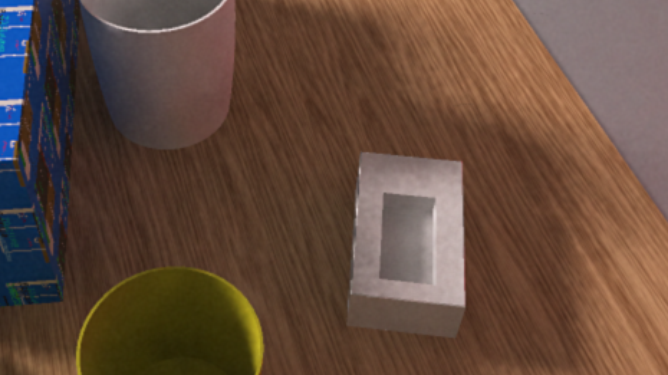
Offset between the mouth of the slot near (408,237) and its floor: 0.010 m
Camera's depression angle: 53 deg
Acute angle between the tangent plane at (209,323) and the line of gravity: 8 deg
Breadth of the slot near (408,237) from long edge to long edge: 0.023 m
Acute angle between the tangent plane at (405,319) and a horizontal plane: 90 deg
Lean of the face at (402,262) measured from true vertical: 90 deg
